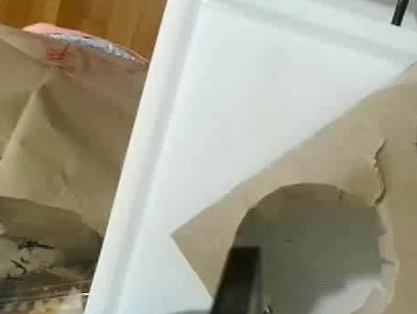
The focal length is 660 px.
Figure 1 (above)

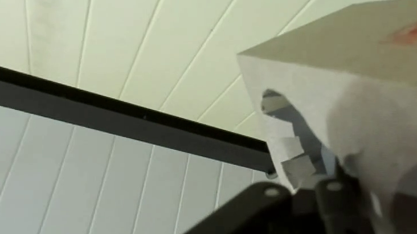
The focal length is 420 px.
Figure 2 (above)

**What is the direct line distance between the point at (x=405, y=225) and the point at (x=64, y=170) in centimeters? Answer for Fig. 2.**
Around 82.3 centimetres, point to point.

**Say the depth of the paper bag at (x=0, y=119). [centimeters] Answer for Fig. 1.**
65.4 centimetres, roughly.

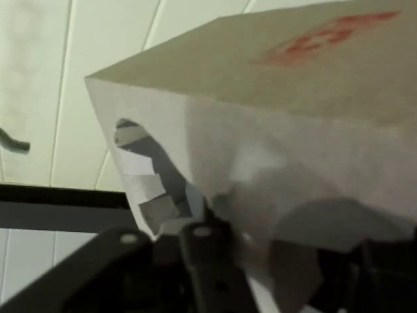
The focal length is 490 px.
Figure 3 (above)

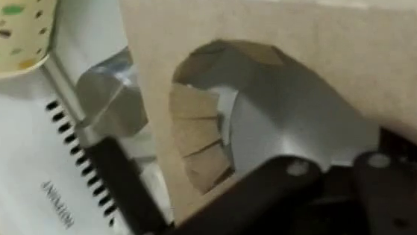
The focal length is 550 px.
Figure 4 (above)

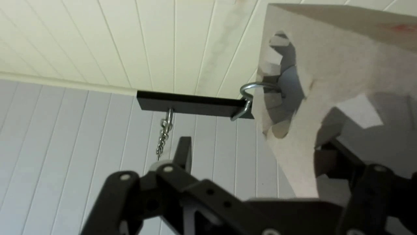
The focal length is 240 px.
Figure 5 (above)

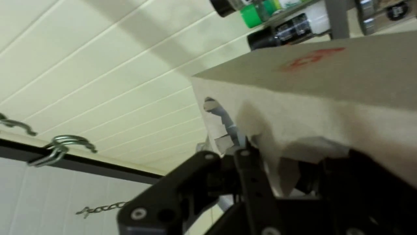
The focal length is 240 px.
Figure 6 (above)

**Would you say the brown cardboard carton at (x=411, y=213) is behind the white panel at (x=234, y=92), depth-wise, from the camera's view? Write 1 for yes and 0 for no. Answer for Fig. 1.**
0

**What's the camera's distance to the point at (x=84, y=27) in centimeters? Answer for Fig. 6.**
About 44.6 centimetres.

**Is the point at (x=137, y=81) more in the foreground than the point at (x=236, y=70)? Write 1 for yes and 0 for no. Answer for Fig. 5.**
0

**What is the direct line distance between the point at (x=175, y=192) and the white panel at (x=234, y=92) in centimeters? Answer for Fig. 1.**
About 7.3 centimetres apart.

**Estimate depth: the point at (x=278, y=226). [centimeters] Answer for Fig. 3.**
That's 13.7 centimetres.

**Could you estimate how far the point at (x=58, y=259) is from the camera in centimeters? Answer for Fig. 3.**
82.2 centimetres from the camera.

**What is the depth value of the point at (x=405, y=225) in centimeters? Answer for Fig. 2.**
13.0 centimetres or so.

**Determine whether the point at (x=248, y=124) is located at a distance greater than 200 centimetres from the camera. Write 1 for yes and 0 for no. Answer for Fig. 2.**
0

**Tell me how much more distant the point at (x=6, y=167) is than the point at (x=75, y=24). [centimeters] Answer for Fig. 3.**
Around 28.8 centimetres deeper.

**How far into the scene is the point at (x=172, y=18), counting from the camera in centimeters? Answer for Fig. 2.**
It's roughly 61.1 centimetres from the lens.

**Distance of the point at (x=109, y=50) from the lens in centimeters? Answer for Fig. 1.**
93.3 centimetres, roughly.

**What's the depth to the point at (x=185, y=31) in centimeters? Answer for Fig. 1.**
Close to 41.9 centimetres.

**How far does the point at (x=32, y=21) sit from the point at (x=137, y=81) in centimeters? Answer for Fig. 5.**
Just about 34.0 centimetres.

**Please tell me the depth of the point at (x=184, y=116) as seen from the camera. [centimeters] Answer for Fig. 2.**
The point at (x=184, y=116) sits about 90.9 centimetres away.

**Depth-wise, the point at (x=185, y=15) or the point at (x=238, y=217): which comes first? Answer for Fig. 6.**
The point at (x=238, y=217).

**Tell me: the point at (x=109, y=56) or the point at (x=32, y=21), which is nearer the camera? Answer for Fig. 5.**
The nearer one is the point at (x=32, y=21).

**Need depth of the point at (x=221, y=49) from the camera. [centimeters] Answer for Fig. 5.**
63.8 centimetres, roughly.

